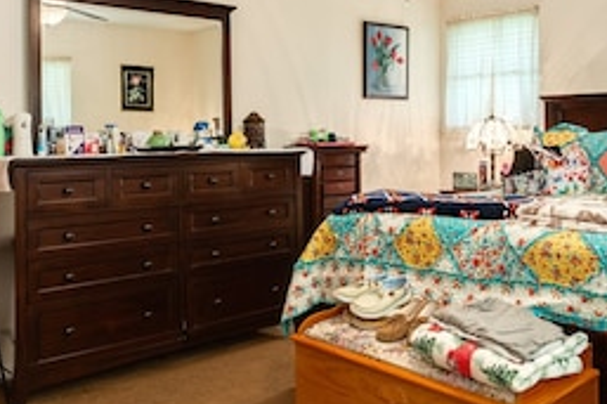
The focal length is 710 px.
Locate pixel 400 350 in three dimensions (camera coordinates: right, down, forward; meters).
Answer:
(0.34, 0.49, 2.43)

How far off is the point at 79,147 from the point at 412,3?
282 cm

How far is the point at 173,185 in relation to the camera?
3.80 m

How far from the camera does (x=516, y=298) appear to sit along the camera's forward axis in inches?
98.4

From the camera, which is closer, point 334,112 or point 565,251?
point 565,251

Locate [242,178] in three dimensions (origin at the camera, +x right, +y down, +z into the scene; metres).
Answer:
(-0.31, -0.14, 4.03)

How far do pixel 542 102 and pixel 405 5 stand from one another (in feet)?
4.40

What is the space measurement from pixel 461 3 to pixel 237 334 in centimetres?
307

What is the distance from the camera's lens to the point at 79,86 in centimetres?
395

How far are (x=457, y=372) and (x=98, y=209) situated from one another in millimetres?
2069

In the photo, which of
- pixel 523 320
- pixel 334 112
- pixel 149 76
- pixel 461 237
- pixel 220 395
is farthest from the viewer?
pixel 334 112

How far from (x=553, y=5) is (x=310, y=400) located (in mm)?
3401

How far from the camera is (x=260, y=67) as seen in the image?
15.3 feet

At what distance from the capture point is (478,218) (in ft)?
9.28

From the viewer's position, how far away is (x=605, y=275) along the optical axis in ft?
7.32

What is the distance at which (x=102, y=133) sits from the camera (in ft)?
13.2

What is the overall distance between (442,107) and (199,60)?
7.07ft

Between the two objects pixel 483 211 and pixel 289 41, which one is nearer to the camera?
pixel 483 211

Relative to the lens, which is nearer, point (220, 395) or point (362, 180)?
point (220, 395)

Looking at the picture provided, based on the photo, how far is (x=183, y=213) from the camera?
3.84m

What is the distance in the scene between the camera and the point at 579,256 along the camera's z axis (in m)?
2.31

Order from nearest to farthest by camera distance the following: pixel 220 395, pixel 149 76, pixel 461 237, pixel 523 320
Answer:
pixel 523 320 < pixel 461 237 < pixel 220 395 < pixel 149 76

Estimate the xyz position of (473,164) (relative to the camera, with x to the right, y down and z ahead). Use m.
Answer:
(1.34, -0.30, 5.46)
